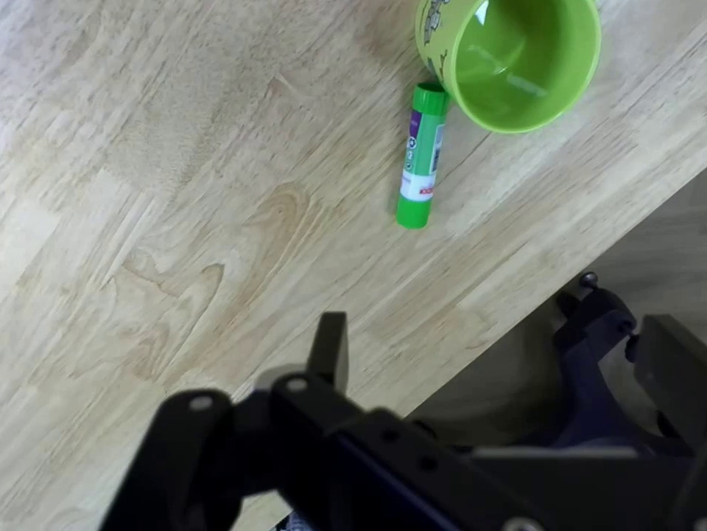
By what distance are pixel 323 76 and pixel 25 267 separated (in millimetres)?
269

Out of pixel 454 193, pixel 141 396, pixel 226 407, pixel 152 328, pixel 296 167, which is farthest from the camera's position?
pixel 141 396

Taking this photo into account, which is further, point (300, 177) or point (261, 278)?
point (261, 278)

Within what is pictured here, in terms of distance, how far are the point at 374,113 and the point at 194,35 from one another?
5.04 inches

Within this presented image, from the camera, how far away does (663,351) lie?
0.139m

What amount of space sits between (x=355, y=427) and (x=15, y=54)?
0.364 metres

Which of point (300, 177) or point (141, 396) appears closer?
point (300, 177)

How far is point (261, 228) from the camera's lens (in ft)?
1.428

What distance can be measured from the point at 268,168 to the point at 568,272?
29.4 cm

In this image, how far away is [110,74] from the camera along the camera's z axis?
360 mm

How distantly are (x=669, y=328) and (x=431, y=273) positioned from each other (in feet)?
1.132

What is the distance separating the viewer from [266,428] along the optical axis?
0.113m

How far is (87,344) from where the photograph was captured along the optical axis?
477mm

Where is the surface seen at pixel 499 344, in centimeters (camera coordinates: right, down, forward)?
(42.3, 22.9, 153.3)

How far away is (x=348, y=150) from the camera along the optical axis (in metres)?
0.407

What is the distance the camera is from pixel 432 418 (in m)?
1.679

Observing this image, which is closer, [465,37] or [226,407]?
[226,407]

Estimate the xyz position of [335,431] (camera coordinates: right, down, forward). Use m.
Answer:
(-0.003, 0.029, 0.094)

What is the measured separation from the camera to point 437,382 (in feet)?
1.842

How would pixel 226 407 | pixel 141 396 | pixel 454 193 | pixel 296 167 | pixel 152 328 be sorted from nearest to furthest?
1. pixel 226 407
2. pixel 296 167
3. pixel 454 193
4. pixel 152 328
5. pixel 141 396

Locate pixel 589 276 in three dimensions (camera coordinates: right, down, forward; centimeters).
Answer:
(63.8, 2.9, 141.8)

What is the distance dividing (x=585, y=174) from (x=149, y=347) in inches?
15.96

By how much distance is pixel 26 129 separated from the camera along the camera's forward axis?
1.229 feet
